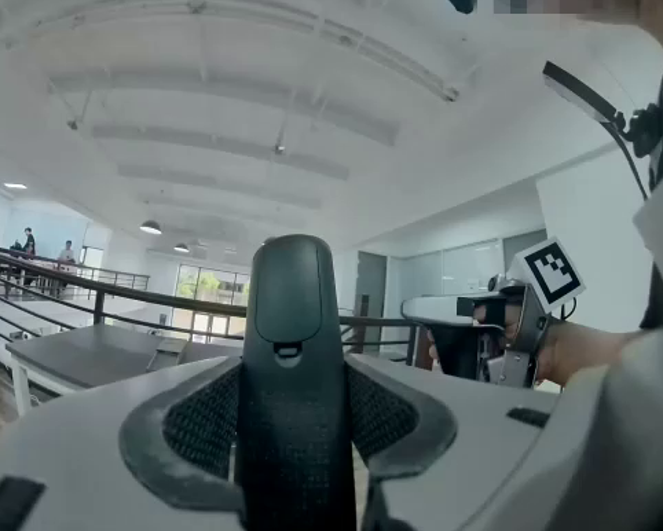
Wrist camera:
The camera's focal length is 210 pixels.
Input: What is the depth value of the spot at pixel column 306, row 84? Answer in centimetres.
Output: It's 216.7 centimetres away.
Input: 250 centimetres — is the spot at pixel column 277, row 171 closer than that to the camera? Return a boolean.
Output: false
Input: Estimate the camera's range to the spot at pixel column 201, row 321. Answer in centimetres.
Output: About 786.5 centimetres.
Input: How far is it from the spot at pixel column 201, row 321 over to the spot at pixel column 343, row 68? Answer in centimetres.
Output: 965.5 centimetres
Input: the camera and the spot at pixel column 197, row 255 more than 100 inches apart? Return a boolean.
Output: true
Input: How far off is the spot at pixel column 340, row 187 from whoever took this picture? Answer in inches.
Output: It's about 191.9 inches away.
